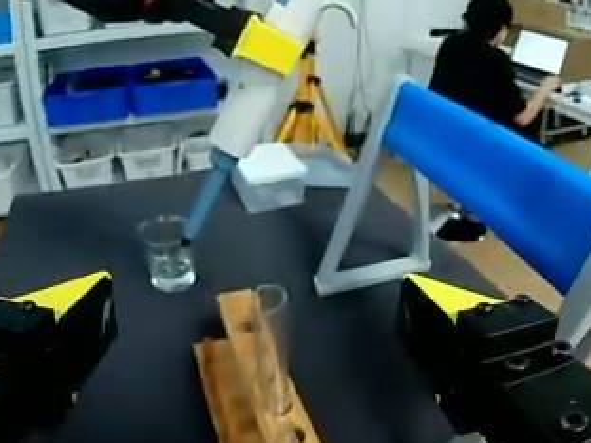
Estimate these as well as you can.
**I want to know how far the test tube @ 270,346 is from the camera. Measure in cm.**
22.7 cm

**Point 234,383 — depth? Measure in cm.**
37.2 cm

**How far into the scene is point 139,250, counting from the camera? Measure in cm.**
57.0 cm

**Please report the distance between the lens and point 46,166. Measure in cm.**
171.9 cm

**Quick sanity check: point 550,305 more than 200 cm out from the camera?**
no

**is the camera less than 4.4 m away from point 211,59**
yes

